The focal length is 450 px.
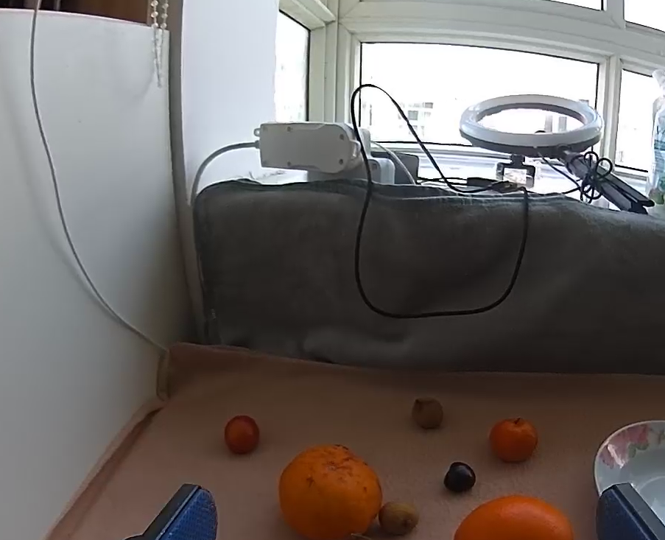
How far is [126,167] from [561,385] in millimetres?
484

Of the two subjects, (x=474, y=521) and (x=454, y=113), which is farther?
(x=454, y=113)

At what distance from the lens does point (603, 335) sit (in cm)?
39.6

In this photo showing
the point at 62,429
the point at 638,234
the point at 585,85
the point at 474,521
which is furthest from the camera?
the point at 585,85

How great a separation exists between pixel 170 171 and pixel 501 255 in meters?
0.35

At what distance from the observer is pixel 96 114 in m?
0.34

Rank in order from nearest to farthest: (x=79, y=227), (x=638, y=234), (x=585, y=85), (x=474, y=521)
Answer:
(x=474, y=521), (x=79, y=227), (x=638, y=234), (x=585, y=85)

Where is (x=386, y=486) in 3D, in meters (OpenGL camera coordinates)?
(0.039, -0.167, -0.322)

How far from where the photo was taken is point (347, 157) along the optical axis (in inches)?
17.11

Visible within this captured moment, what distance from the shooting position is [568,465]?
318 mm

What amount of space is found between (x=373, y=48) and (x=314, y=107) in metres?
0.24

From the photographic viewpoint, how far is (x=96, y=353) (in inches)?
14.03

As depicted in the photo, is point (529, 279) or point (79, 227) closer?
point (79, 227)

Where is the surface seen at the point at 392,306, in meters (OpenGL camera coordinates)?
(0.059, -0.036, -0.443)

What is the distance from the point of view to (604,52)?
3.068 ft

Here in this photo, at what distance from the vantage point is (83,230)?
1.116 feet

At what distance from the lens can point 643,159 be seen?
1.02m

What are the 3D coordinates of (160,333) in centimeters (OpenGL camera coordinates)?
(-18.5, -6.0, -45.7)

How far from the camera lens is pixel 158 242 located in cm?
45.6

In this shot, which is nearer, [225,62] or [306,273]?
[306,273]

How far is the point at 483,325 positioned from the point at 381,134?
88.6 cm

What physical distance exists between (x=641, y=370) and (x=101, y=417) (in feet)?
1.83

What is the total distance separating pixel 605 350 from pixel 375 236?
0.27 meters
